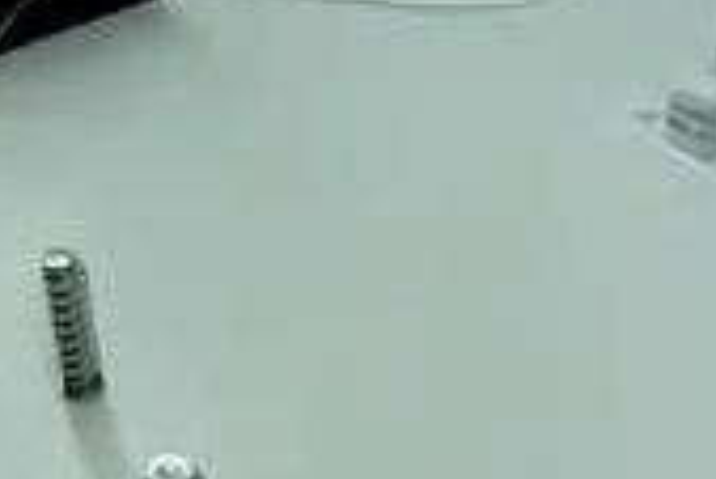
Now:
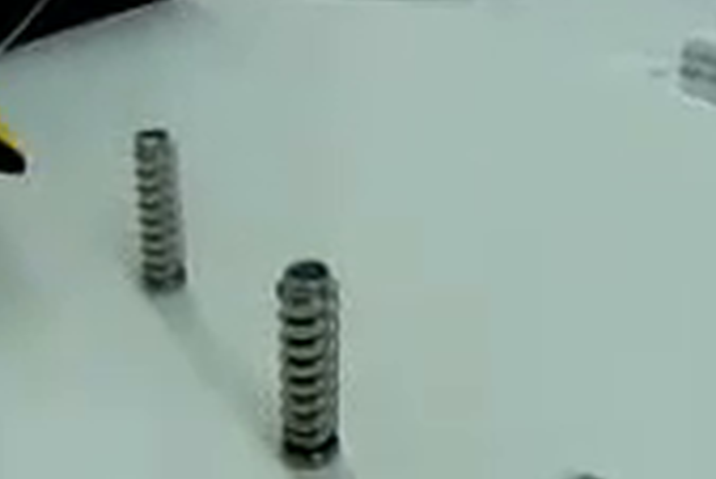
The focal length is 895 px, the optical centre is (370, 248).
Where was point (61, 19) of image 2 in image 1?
[37, 26]
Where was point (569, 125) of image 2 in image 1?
[539, 187]
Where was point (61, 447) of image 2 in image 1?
out of view
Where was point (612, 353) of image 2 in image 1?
out of view
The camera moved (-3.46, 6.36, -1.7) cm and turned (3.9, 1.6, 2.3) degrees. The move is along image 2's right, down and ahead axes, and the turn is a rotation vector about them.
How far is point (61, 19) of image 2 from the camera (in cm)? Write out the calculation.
Same point in image 1: (37, 26)
Lens distortion: too large to triangulate
Depth by eye: about 63.2 cm
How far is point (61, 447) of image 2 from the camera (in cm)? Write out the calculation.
Same point in image 1: out of view, so can't triangulate
Depth by eye: about 23.9 cm
